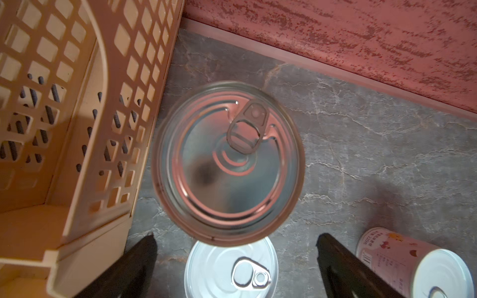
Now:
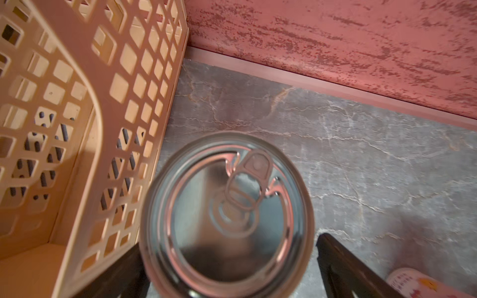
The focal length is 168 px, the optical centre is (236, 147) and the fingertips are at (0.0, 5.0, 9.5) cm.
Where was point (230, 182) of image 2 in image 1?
[231, 128]
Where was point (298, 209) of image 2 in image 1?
[291, 152]
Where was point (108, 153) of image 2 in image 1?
[112, 104]
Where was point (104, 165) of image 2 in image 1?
[108, 115]
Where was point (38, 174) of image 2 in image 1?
[33, 131]
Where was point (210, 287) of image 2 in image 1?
[213, 217]
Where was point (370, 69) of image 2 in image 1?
[356, 50]
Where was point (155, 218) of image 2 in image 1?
[165, 157]
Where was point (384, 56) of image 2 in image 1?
[369, 36]
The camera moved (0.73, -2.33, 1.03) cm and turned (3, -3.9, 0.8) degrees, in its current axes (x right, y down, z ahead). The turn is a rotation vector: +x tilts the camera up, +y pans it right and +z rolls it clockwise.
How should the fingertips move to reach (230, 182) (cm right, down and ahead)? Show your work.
In image 1: (231, 128)
Lens distortion: small, but non-square pixels can throw off triangulation
Depth ≈ 9.0 cm
Right of the camera ≈ -0.3 cm
Down from the camera ≈ 1.7 cm
Offset = (right, down, depth) - fingertips = (-0.3, 1.7, 9.0) - (0.0, 5.0, 9.5) = (-0.3, -3.3, -0.5) cm
Would the fingertips close on that exact spot? no
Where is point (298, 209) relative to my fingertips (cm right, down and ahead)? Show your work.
In image 1: (291, 152)
Lens distortion: small
Corrected for the turn = (291, 152) rotated by (-3, 3.9, -0.8) degrees = (304, 160)
Parallax in y = 160 - 209 = -49 px
Pixels from centre = 160 - 147 = 13 px
Depth = (focal length · move down - pixels from centre · move ahead) / parallax = (168 · (-2.33) - 13 · 1.03) / (-49) = (-391.44 - 13.39) / (-49) = -404.83 / (-49) = 8.3 cm
Right of the camera ≈ 3.0 cm
Down from the camera ≈ 2.8 cm
Offset = (right, down, depth) - fingertips = (3.0, 2.8, 8.3) - (0.0, 5.0, 9.5) = (3.0, -2.2, -1.2) cm
Would the fingertips close on that exact spot? no
